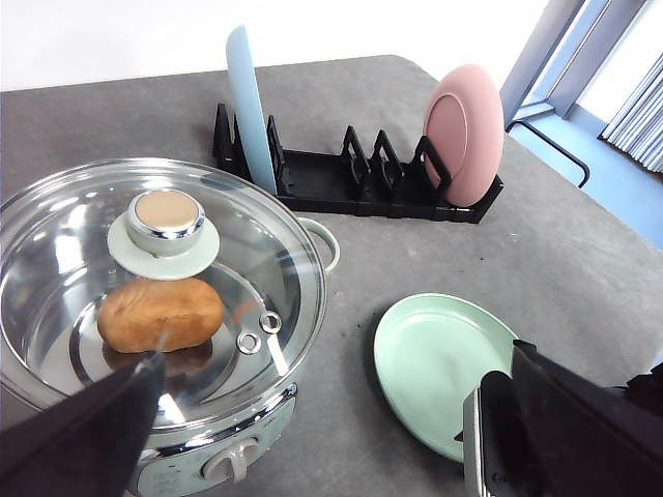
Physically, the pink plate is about 17.6cm in length.
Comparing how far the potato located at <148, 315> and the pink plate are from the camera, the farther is the pink plate.
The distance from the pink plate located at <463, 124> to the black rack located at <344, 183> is 18.9cm.
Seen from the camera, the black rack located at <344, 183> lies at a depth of 70.5cm.
